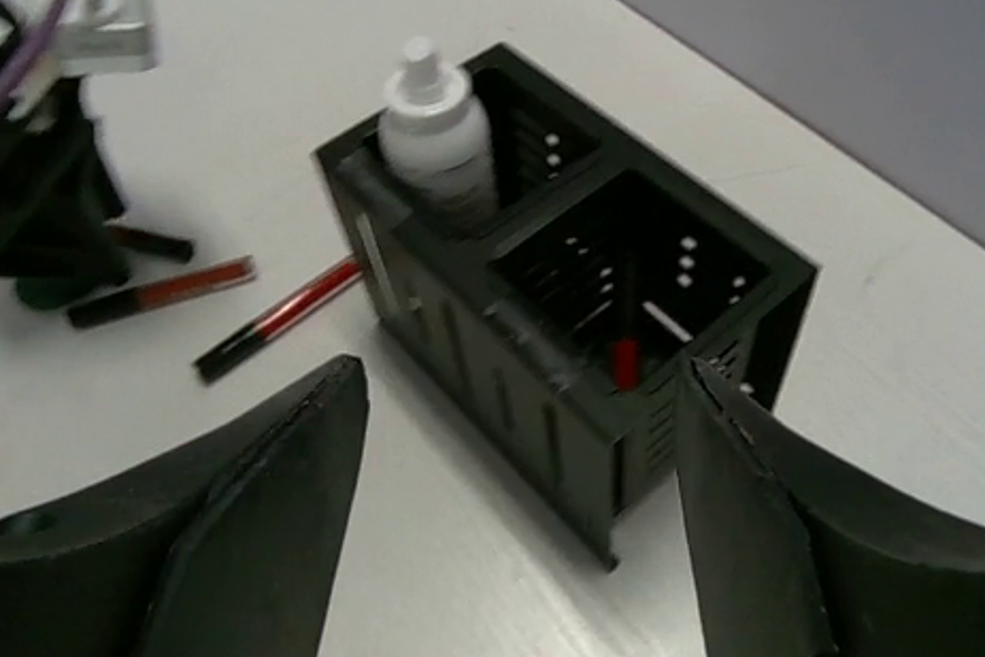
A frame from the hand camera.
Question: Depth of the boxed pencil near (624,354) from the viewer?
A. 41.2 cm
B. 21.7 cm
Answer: A.

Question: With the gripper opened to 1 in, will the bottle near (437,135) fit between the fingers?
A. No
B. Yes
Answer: A.

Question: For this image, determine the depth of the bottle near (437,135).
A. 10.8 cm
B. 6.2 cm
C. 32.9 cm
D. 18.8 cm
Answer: C.

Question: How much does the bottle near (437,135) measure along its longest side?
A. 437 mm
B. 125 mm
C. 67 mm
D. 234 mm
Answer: C.

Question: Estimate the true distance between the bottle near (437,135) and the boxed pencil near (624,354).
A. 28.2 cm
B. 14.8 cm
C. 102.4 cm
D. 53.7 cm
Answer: B.

